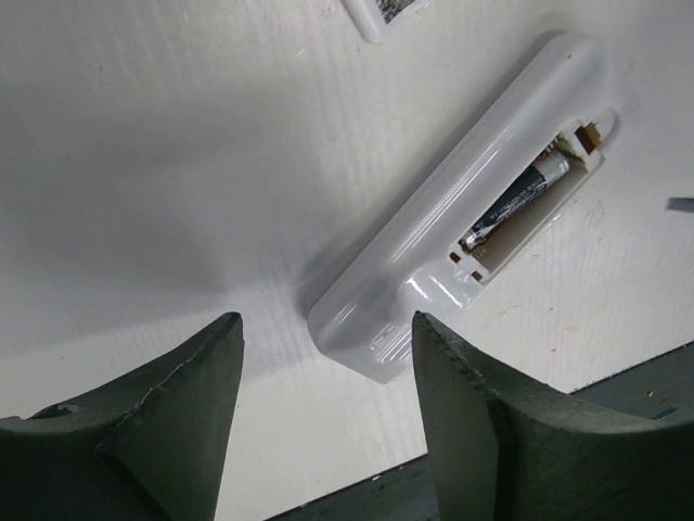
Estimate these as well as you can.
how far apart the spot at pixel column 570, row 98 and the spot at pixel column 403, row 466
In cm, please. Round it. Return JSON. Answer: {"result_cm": 18}
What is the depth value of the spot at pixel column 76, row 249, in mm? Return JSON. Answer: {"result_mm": 124}
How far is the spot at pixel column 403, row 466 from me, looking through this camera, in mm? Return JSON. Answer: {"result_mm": 237}
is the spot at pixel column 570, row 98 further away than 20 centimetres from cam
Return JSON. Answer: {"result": false}
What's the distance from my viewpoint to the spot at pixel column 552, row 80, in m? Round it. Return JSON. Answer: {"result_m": 0.14}
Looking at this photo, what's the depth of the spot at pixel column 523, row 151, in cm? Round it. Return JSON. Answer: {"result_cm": 14}
